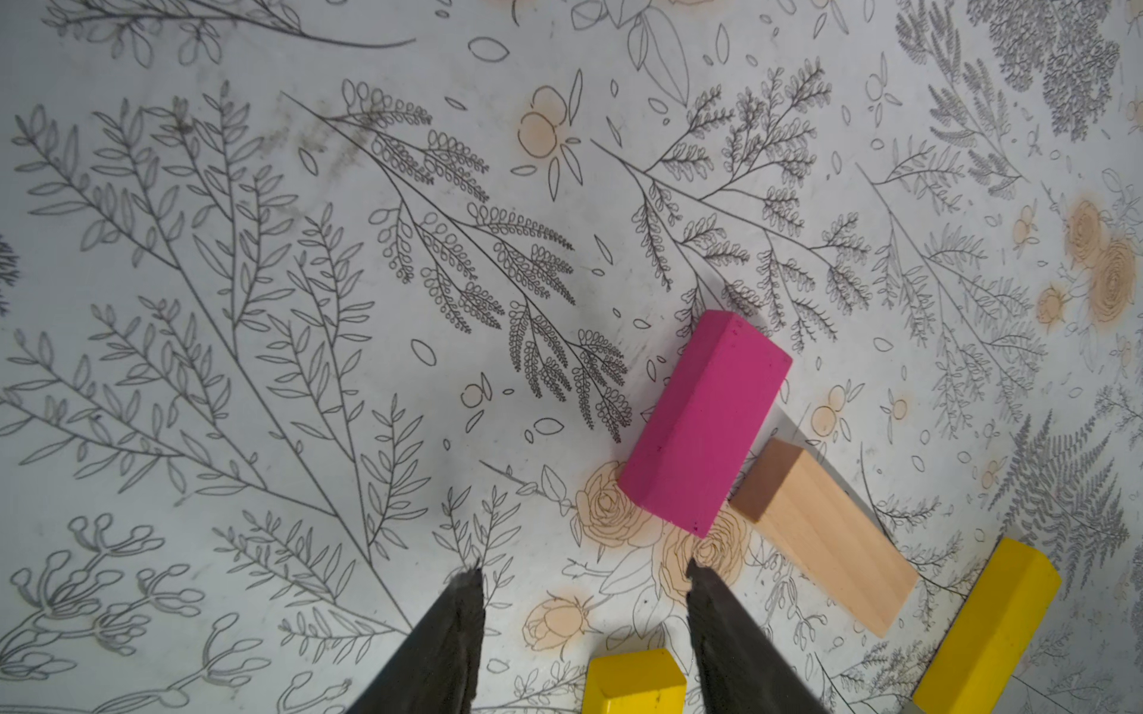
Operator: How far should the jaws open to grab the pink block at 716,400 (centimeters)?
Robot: 3.1
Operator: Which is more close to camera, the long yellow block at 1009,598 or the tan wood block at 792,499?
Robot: tan wood block
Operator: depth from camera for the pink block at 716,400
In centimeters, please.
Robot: 12.0
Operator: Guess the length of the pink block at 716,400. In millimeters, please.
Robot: 60
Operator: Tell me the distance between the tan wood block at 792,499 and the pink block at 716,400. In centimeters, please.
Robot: 4.8
